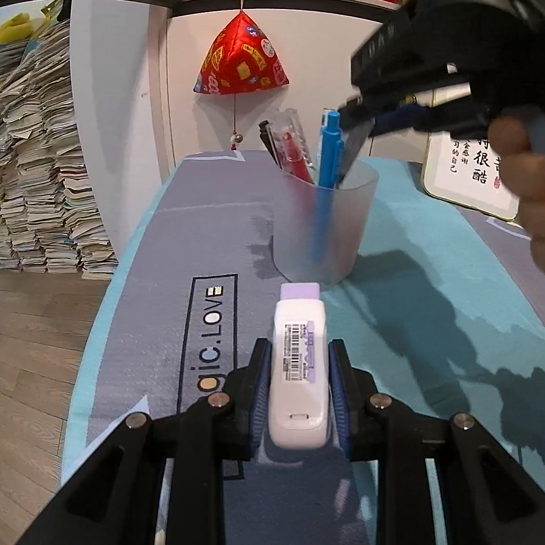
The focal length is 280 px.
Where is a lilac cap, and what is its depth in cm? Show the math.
Position in the image: (290, 289)
Endpoints: (280, 291), (319, 291)
Size in the image = 319 - 280 = 39 px
True size: about 2.0 cm
Distance = focal length * true size / size in the image = 280 * 2.0 / 39 = 14.4 cm
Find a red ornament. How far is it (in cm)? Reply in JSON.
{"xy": [242, 61], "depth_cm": 36.7}
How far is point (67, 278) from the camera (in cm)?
83.1
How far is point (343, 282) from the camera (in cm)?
23.7
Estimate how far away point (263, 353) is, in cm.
10.8
